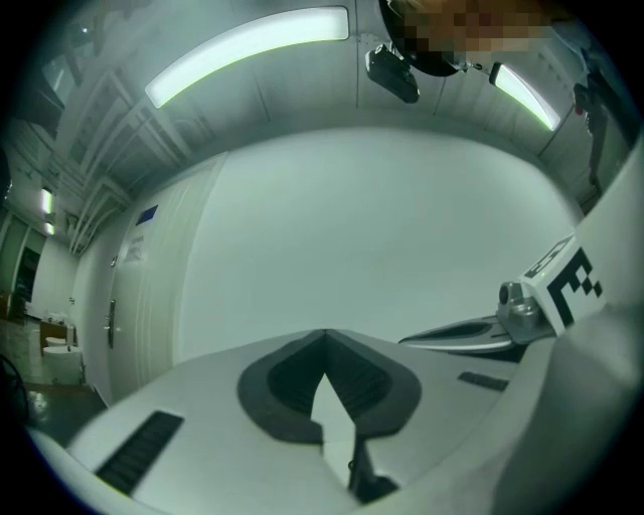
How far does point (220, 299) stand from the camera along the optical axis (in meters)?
0.43

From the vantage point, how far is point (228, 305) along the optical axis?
0.42 meters

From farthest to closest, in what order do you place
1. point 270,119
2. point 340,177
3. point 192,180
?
point 270,119 → point 192,180 → point 340,177

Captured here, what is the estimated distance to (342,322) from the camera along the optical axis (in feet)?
1.25

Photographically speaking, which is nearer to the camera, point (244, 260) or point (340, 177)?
point (244, 260)

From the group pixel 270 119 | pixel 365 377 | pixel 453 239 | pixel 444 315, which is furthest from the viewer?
pixel 270 119

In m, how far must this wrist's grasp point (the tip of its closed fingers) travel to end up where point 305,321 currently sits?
0.31

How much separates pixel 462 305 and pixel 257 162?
1.03 metres

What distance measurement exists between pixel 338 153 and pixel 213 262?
69.5 centimetres

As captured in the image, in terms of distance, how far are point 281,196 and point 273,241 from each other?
0.640 ft

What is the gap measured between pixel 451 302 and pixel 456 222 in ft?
0.97

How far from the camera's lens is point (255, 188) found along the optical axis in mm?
587

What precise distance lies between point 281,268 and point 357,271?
0.23m

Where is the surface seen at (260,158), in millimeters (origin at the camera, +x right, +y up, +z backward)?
(-329, 505, -672)

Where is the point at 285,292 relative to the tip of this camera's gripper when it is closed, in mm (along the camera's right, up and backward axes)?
(-119, -51, -314)

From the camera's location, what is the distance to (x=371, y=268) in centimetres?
42.4

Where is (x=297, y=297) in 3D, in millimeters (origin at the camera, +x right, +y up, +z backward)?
(-75, -116, -415)

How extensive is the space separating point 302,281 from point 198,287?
15.45 inches

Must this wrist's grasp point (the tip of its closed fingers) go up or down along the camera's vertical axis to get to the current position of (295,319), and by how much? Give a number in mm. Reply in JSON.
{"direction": "down", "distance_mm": 121}

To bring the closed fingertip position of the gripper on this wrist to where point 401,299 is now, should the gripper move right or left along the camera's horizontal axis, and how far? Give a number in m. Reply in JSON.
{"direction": "right", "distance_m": 0.207}

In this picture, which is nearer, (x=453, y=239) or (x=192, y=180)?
(x=453, y=239)

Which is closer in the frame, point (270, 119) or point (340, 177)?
point (340, 177)

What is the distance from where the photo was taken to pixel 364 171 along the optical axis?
563 mm

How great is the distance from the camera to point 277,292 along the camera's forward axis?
1.395 feet

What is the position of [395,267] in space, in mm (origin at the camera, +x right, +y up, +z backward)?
(210, -32, -417)

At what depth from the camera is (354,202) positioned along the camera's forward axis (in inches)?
20.07

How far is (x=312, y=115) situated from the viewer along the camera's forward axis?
0.82m
